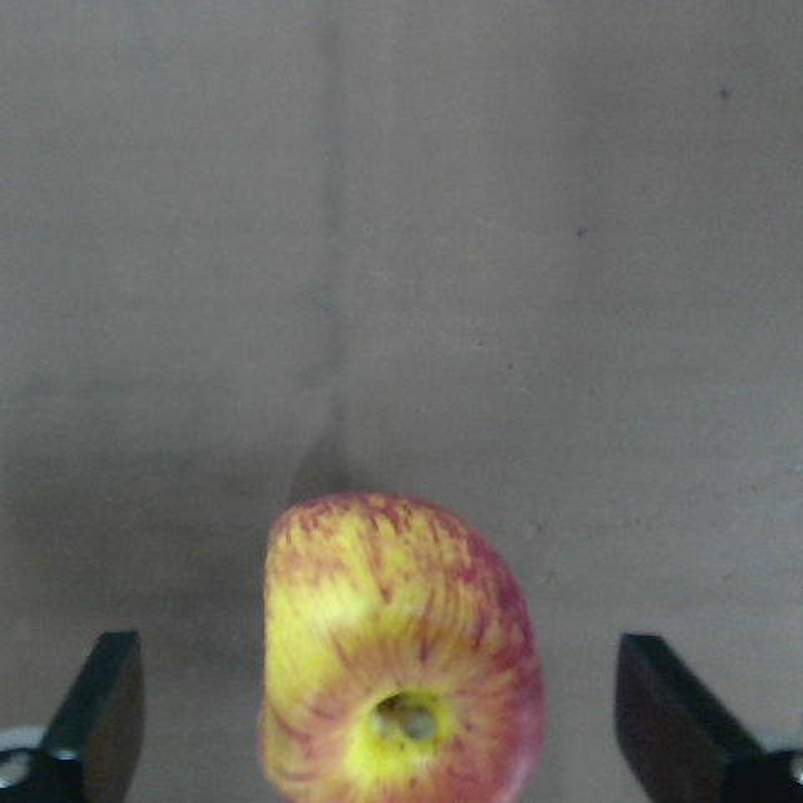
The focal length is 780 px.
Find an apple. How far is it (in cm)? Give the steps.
Position in the image: (404, 678)
Opposite edges: (266, 648), (536, 648)
Size in the image = 536 - 266 = 270 px
Physical size ~ 5.2 cm
Distance = focal length * physical size / size in the image = 780 * 5.2 / 270 = 15.0 cm
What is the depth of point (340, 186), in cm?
18.9
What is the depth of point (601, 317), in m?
0.20
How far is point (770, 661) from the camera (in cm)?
21.4
